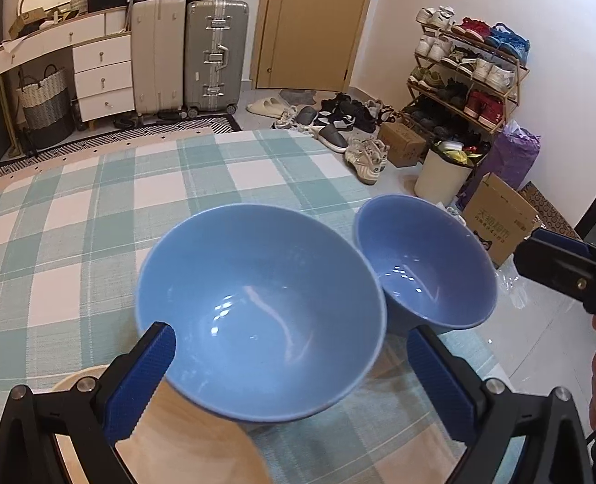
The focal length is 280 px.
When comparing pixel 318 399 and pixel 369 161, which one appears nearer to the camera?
pixel 318 399

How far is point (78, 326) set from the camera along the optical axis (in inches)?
9.92

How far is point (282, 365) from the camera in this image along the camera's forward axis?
25.4 centimetres

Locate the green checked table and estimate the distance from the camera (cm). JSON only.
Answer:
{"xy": [114, 195], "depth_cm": 41.5}

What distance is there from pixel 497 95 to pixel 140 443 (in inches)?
83.35

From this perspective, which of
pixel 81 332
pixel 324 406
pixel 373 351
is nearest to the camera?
pixel 324 406

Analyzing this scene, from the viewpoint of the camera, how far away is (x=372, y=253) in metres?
0.387

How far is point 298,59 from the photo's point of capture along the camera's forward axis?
2.394 m

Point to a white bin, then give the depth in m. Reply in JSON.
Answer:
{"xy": [442, 176], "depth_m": 1.411}

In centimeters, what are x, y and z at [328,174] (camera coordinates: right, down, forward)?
(6.3, -14.0, 56.8)

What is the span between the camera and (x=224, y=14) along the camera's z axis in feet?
4.440

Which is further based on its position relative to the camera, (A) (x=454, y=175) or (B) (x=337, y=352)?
(A) (x=454, y=175)

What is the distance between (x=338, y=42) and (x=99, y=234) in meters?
2.989

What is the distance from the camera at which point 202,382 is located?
0.626 feet

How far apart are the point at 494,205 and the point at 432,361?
1.553m

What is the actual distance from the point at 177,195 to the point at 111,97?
5.754 ft

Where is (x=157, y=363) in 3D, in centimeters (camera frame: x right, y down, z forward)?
(-5.4, 4.7, 9.0)

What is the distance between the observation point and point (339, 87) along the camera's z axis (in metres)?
2.801

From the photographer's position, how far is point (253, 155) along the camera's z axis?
1.857 feet

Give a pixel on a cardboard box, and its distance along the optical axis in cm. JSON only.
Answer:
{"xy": [498, 223], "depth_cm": 124.3}
